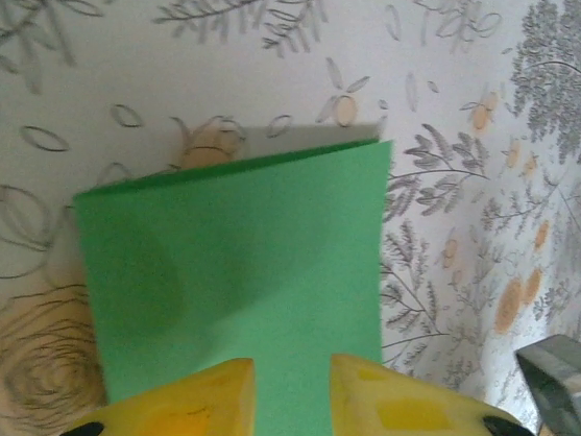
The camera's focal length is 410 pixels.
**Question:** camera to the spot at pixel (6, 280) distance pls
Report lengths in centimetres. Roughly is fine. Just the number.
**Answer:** 7

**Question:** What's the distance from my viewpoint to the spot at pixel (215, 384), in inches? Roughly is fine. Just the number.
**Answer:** 3

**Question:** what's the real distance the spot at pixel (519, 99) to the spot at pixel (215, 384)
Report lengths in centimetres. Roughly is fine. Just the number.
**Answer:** 20

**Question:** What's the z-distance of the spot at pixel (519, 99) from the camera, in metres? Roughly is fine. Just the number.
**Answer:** 0.20

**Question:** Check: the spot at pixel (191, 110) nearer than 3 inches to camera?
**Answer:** No

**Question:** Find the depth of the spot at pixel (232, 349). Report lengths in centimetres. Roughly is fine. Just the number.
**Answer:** 11

